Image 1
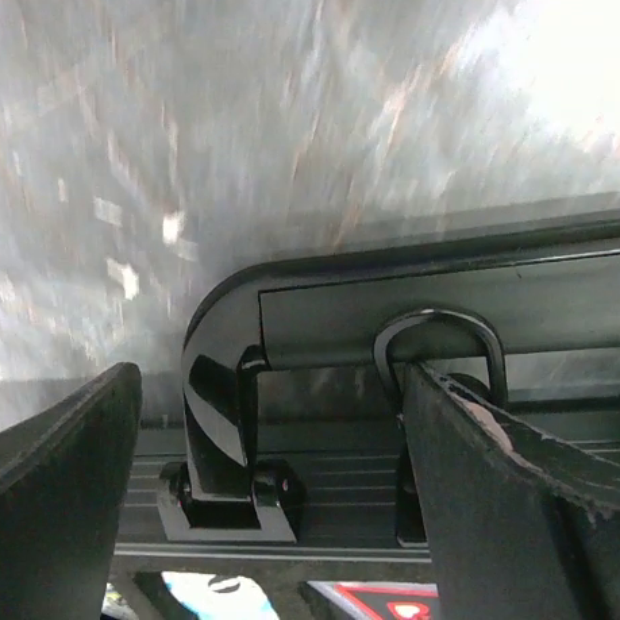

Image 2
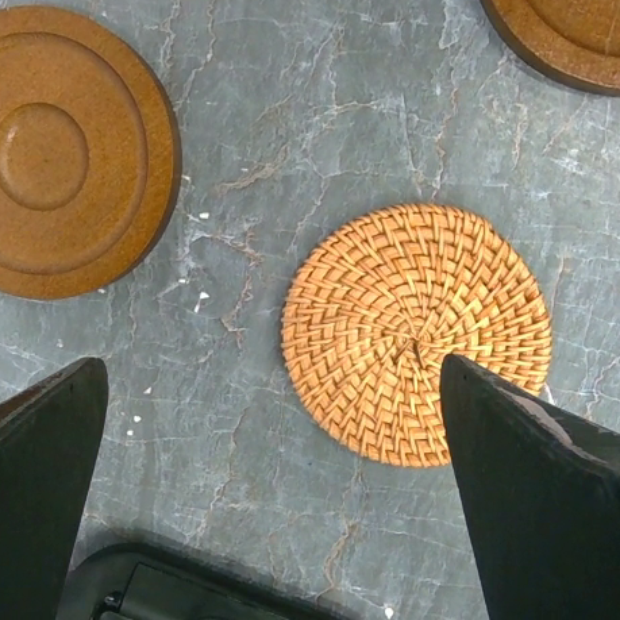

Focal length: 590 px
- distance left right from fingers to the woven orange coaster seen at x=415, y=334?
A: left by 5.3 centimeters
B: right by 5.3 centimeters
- B
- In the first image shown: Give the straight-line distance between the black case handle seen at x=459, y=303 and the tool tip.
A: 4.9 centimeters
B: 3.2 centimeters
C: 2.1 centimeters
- A
